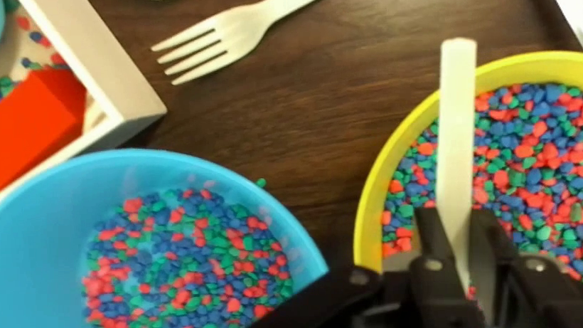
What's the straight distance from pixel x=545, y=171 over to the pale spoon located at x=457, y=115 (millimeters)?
Somewhere around 125 millimeters.
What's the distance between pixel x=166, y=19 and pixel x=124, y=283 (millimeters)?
Looks like 147 millimeters.
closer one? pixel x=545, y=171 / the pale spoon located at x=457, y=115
The pale spoon located at x=457, y=115 is in front.
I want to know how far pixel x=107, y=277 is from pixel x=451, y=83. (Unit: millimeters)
I'd say 230 millimeters.
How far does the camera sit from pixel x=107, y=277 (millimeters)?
307 millimeters.
